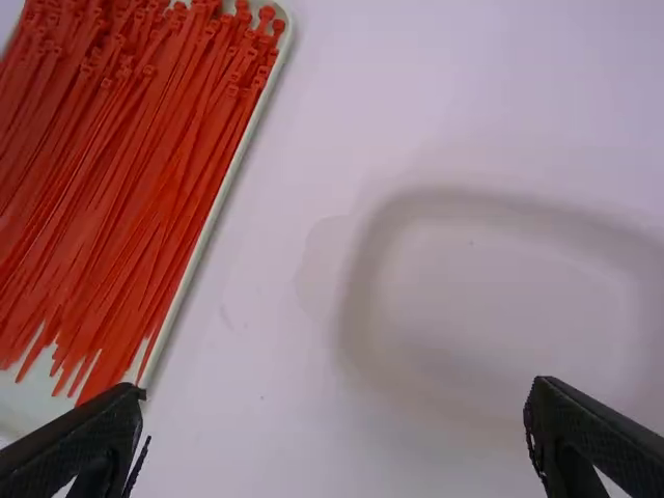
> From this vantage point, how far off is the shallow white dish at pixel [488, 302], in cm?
25.3 cm
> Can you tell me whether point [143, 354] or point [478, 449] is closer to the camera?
point [478, 449]
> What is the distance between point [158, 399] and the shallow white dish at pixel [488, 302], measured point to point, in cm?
22.8 cm
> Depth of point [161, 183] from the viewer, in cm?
30.4 cm
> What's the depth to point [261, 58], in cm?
31.6 cm
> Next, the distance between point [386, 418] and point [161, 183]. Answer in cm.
23.0 cm
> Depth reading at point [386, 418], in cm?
24.9 cm
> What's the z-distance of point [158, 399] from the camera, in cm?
27.5 cm
